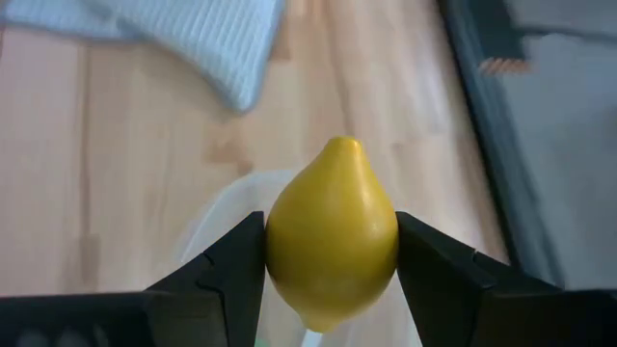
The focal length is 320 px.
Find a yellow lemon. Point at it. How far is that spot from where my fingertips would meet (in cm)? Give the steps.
Where the fingertips would meet: pixel (337, 227), depth ≈ 10.9 cm
Yellow lemon: pixel (331, 226), depth ≈ 8.4 cm
Ahead = object depth − fingertip depth = 8.4 − 10.9 = -2.5 cm
Right of the fingertips ≈ -0.4 cm
Down from the fingertips ≈ -0.4 cm
Distance = √(ahead² + right² + down²) = √((-2.5)² + (-0.4)² + (-0.4)²) = 2.6 cm
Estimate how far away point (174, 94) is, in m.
0.25
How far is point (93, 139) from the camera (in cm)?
22.8
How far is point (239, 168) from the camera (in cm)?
25.1
